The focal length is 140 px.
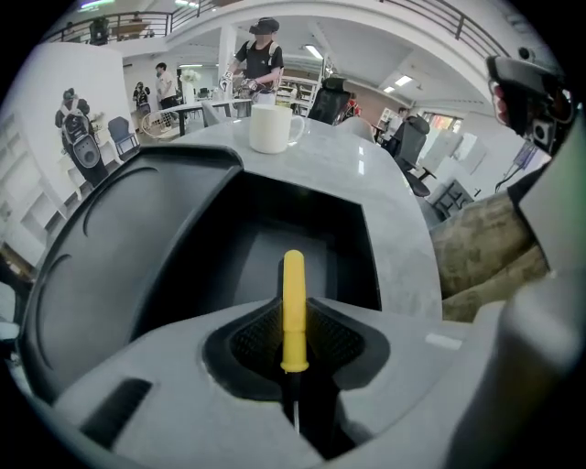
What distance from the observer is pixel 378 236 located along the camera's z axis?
0.597 ft

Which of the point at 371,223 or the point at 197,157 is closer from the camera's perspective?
the point at 197,157

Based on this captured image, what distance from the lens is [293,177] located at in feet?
0.753

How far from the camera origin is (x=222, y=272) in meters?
0.116

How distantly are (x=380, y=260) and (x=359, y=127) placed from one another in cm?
149.6

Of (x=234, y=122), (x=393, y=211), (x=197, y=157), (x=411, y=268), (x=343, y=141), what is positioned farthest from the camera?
(x=343, y=141)

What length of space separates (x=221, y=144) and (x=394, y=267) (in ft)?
1.348

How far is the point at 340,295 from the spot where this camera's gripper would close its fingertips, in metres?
0.038

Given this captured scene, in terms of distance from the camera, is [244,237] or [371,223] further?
[371,223]

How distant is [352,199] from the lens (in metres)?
0.225

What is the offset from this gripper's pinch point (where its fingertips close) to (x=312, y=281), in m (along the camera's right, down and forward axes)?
(0.010, -0.004, 0.018)

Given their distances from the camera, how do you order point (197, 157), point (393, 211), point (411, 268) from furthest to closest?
1. point (393, 211)
2. point (411, 268)
3. point (197, 157)

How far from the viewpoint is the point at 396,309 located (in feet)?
0.397

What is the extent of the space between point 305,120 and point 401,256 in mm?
755

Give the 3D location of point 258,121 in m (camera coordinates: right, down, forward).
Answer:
(-0.066, -0.207, 0.216)

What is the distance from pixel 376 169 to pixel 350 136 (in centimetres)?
36.5

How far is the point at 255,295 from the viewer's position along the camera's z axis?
0.367 ft

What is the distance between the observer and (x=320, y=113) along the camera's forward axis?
132.0 centimetres

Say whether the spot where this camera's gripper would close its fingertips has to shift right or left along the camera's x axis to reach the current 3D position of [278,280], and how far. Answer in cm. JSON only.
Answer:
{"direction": "left", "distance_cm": 2.2}

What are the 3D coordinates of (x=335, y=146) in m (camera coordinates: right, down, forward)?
(0.137, -0.279, 0.401)

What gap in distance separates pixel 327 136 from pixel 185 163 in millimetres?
516

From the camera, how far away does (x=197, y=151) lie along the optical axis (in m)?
0.098

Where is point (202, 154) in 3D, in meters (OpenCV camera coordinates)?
(-0.081, -0.068, 0.100)

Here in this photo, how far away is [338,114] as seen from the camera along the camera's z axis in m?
1.194

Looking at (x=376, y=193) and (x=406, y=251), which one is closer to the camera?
(x=406, y=251)

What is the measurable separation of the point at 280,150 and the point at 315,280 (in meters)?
0.269
